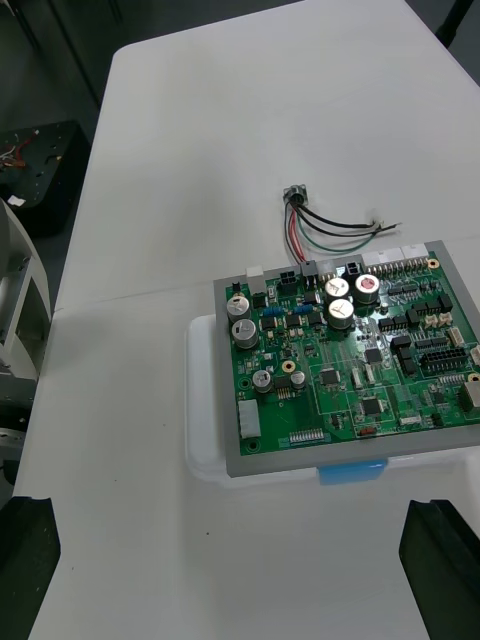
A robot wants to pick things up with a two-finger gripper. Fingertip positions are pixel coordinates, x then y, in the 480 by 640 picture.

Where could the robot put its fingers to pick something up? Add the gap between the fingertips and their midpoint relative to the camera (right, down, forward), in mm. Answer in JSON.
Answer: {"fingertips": [[221, 345], [271, 330]], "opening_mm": 39, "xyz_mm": [9, 13, 296]}

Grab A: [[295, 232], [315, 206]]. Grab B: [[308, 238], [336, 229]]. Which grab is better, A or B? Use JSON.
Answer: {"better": "A", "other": "slips"}

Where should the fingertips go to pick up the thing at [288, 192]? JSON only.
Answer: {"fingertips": [[287, 218], [313, 208]]}

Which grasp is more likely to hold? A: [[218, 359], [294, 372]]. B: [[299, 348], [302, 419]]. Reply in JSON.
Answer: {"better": "B", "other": "finger_hits_object"}

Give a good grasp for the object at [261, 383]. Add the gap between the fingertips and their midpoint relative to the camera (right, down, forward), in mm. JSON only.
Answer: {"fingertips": [[239, 379], [321, 389]], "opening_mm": 57, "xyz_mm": [31, 44, 273]}

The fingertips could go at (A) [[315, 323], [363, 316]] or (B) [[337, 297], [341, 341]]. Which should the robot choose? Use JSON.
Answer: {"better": "A", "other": "blocked"}

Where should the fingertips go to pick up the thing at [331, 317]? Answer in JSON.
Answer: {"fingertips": [[312, 316], [366, 321]]}

